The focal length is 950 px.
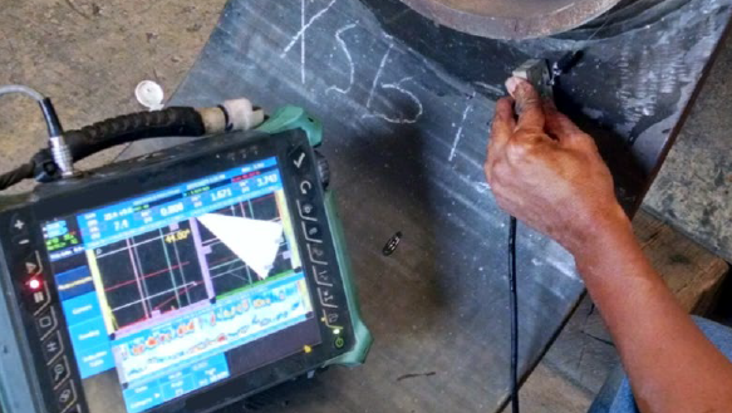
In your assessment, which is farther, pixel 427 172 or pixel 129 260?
pixel 427 172

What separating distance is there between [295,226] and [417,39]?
12.6 inches

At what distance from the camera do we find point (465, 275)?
1224mm

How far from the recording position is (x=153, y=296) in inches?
38.0

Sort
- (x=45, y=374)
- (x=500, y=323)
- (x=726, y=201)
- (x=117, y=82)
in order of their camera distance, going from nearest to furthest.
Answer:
(x=45, y=374), (x=500, y=323), (x=726, y=201), (x=117, y=82)

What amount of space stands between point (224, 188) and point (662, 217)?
834mm

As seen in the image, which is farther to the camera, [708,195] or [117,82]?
[117,82]

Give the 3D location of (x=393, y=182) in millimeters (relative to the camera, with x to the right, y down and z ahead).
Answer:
(37, -32, 1267)

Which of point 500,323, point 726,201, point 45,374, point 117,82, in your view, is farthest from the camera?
point 117,82

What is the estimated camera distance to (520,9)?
1.01 m

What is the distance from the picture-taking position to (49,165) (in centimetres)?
95

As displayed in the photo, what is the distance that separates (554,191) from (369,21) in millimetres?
388

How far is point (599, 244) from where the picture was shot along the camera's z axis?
0.96 m

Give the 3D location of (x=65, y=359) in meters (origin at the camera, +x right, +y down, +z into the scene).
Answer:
(-0.29, 0.15, 0.92)

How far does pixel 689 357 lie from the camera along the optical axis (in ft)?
2.95

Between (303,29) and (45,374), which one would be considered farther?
(303,29)

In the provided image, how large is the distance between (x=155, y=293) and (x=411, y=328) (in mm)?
369

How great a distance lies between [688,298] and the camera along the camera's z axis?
152 cm

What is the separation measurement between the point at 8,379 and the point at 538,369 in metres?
1.05

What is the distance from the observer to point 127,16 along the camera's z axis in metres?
1.94

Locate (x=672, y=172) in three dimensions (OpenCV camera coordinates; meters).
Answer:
(0.48, -0.05, 1.49)

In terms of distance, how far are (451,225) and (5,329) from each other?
0.58 metres

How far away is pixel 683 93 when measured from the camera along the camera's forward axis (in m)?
1.03
